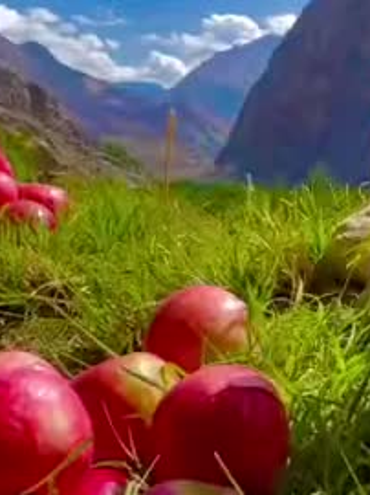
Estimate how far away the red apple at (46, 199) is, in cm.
179.9
